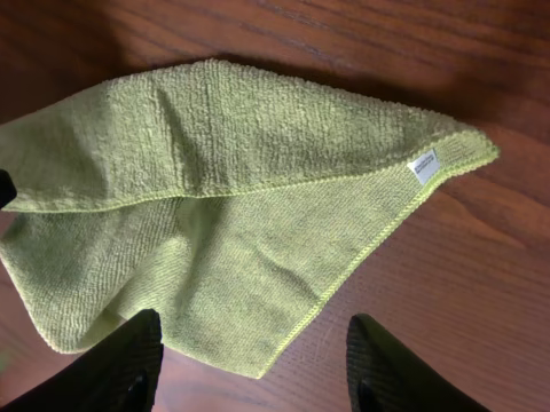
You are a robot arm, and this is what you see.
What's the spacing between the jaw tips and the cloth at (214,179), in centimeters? Around 11.8 centimeters
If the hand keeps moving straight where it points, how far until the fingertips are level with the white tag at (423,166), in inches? Around 3.6 inches
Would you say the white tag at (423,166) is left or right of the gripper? Right
